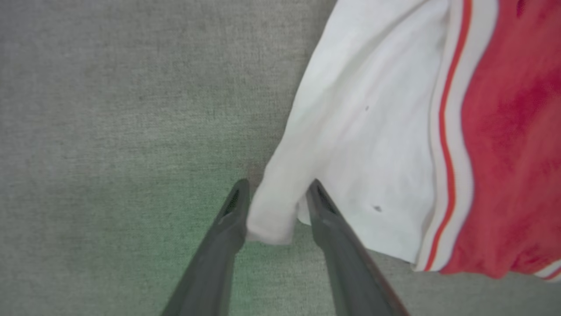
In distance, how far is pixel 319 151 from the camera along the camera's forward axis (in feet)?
0.338

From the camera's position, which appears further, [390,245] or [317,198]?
[390,245]

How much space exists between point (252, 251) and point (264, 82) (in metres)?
0.086

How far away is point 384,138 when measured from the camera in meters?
0.108

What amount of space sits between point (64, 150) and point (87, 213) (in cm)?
3.4

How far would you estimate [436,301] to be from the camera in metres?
0.118

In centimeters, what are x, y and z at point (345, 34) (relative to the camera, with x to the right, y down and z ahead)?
(3.2, -5.7, 10.3)

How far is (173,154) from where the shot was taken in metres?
0.105

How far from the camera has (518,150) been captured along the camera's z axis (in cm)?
10.4

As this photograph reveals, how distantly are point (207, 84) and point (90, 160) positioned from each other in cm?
7.0

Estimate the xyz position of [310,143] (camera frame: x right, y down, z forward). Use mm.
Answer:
(15, -4, 103)

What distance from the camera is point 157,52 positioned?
10.5 cm

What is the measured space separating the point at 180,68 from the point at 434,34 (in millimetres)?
129

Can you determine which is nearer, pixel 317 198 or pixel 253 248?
pixel 317 198

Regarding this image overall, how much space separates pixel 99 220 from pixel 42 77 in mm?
80

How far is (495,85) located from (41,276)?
259 millimetres

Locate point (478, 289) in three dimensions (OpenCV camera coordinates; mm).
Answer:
(115, 79, 116)

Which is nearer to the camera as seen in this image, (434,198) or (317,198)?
(317,198)

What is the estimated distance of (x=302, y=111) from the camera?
0.348ft

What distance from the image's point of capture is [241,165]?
0.350 ft

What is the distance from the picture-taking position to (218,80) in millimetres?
105
